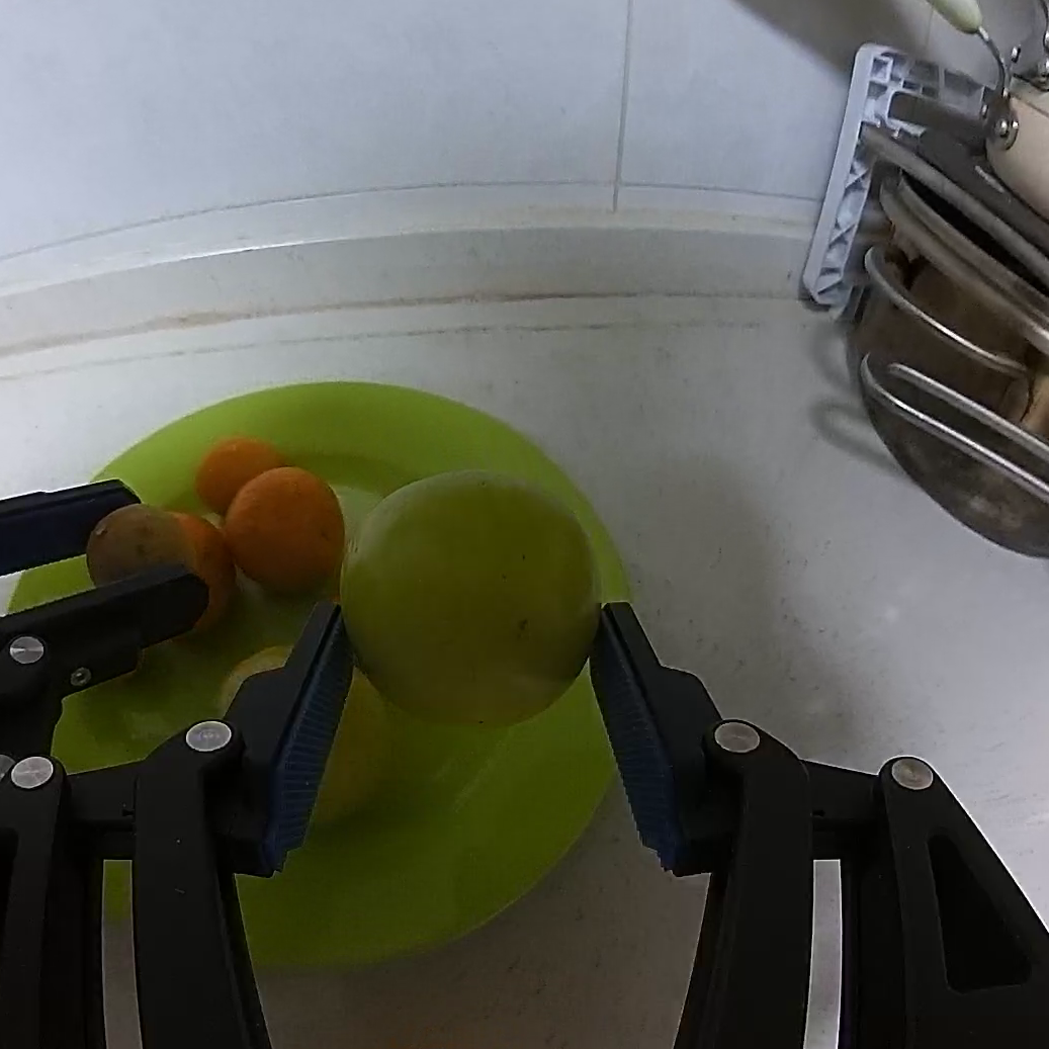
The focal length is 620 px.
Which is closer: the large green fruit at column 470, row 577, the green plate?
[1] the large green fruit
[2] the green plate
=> [1]
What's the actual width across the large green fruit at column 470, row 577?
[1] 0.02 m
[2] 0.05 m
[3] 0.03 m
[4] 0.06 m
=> [2]
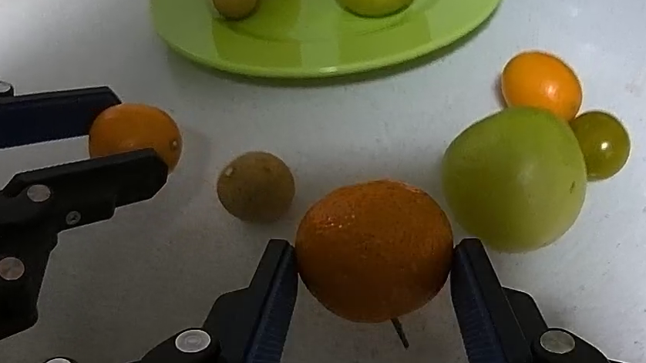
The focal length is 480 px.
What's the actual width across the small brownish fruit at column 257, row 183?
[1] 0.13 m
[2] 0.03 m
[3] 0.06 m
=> [2]
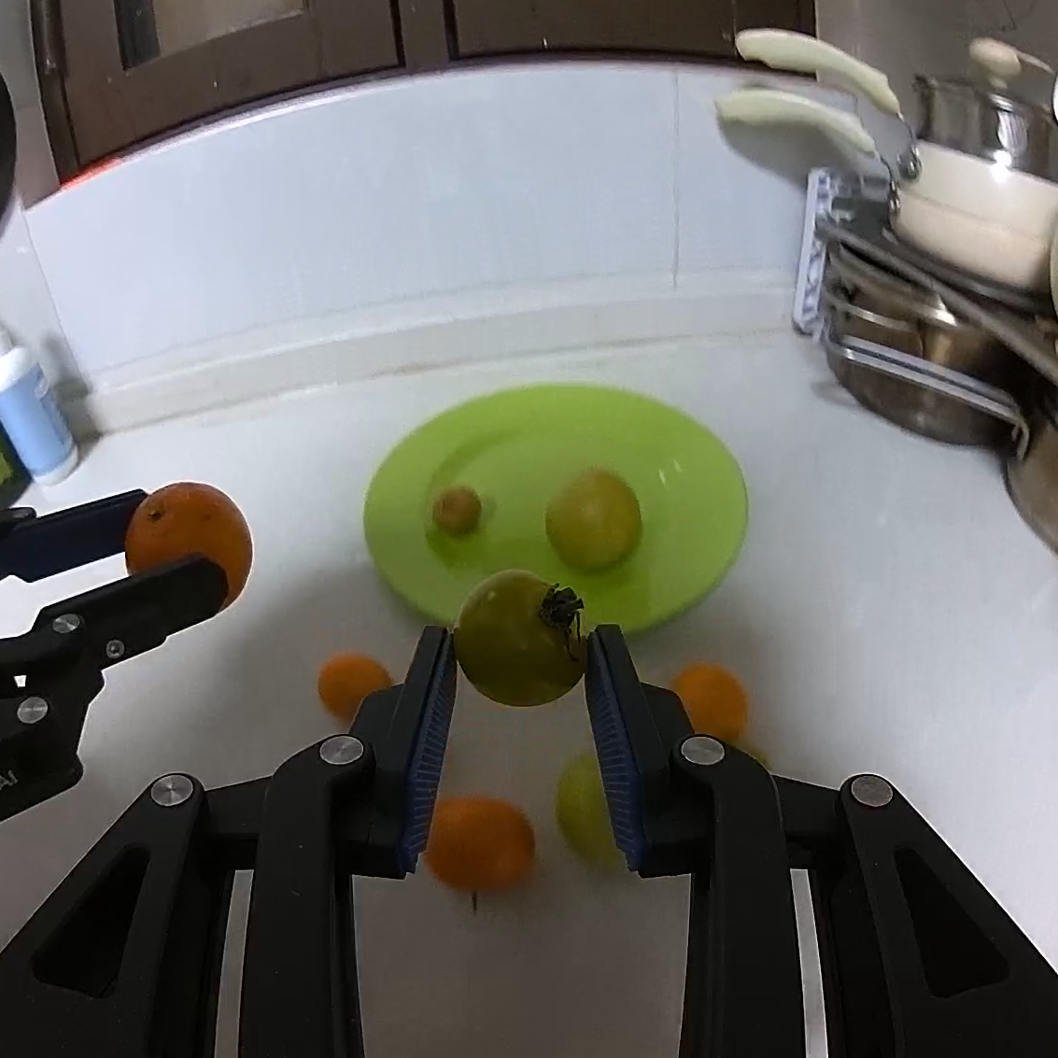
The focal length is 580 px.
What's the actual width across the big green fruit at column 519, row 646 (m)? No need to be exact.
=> 0.03 m
